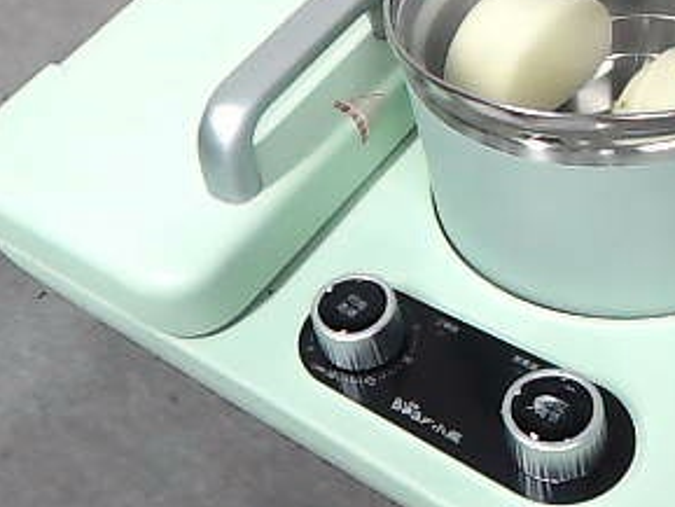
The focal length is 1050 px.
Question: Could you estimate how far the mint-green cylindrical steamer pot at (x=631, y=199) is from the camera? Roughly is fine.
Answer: That's 0.34 m.

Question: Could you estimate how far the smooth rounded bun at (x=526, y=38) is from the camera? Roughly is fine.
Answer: That's 0.40 m.

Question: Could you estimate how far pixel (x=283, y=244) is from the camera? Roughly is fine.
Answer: That's 0.43 m.

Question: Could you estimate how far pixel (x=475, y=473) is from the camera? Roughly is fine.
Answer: That's 0.36 m.

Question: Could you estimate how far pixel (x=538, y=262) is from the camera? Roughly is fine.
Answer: That's 0.38 m.

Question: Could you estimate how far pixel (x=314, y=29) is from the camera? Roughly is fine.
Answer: That's 0.42 m.

